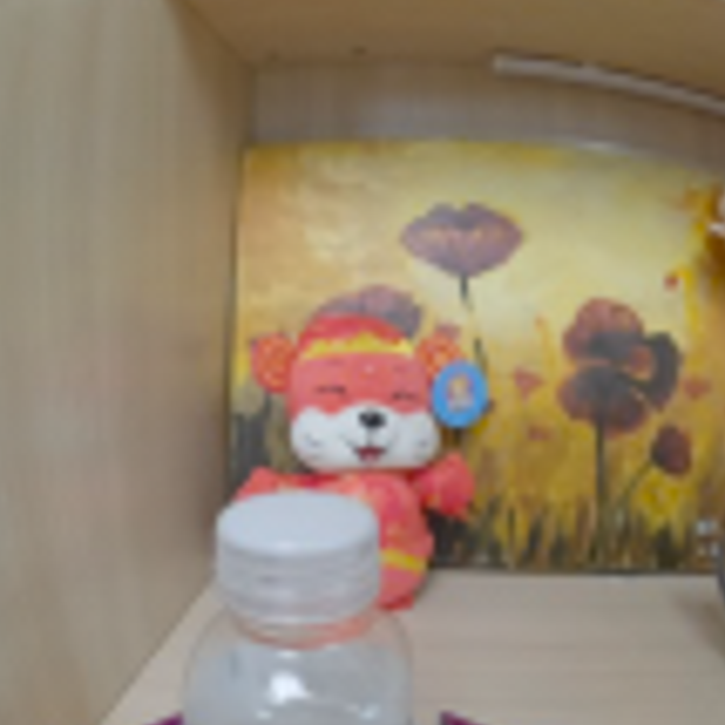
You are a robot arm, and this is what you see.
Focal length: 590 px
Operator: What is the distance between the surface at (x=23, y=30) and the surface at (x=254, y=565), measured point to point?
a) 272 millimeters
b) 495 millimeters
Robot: a)
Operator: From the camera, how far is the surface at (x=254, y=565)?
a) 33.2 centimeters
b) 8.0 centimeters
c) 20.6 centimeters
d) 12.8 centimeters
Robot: d)
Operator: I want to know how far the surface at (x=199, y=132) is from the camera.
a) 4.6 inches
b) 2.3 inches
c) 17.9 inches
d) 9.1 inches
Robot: c)
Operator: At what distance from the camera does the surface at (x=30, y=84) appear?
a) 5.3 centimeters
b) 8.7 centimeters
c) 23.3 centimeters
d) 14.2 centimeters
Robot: c)
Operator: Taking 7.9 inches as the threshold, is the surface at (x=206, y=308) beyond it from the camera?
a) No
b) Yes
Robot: b)
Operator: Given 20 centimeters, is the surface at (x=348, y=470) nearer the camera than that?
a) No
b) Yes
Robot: a)
